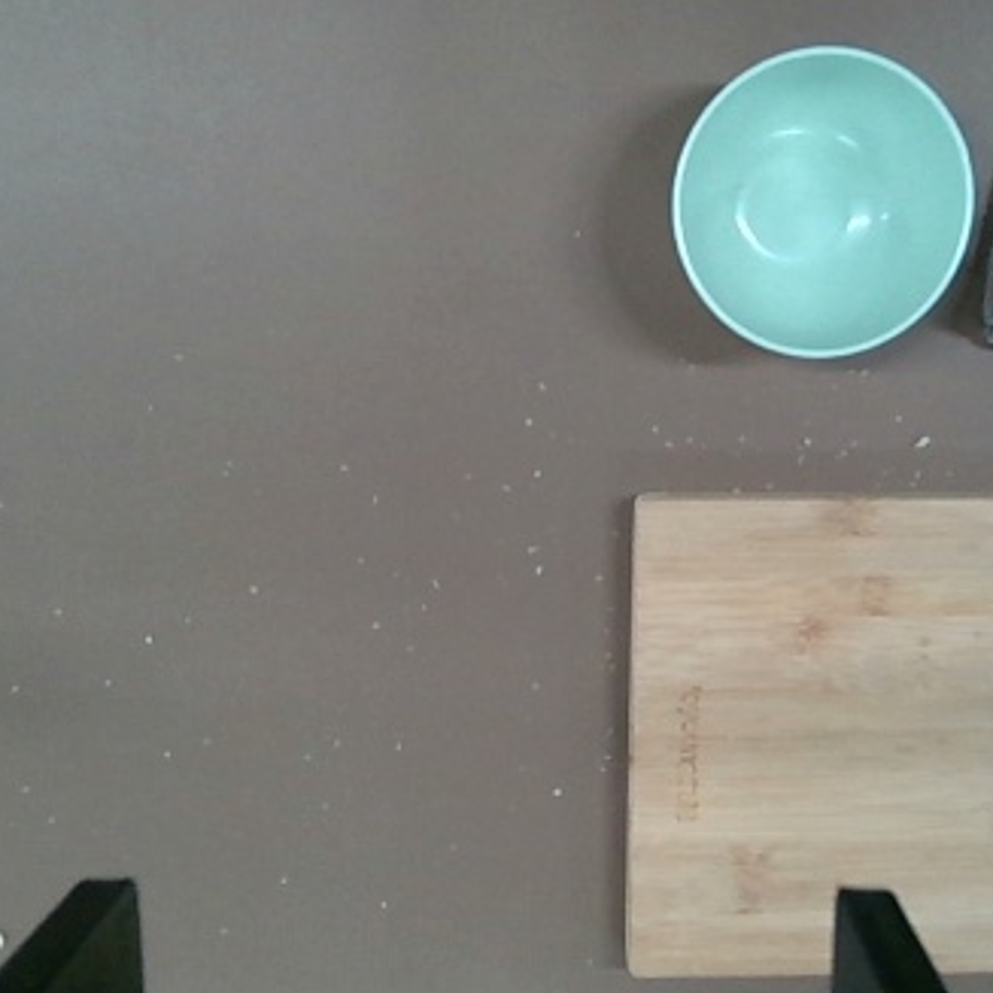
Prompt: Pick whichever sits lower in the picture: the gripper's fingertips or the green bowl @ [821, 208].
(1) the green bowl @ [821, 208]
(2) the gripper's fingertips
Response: (2) the gripper's fingertips

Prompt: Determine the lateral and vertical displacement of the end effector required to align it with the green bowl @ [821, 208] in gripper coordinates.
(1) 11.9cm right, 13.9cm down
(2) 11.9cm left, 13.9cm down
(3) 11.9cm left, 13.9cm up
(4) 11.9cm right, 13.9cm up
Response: (4) 11.9cm right, 13.9cm up

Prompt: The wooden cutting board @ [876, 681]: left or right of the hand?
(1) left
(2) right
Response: (2) right

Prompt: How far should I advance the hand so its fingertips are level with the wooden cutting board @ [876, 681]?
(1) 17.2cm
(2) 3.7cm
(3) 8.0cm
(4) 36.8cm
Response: (4) 36.8cm

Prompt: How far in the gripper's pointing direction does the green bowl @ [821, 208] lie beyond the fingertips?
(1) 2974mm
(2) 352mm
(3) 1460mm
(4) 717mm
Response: (2) 352mm

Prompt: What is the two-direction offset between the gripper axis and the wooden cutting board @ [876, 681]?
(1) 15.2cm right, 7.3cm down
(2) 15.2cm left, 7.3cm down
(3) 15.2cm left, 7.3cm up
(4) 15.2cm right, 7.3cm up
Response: (1) 15.2cm right, 7.3cm down

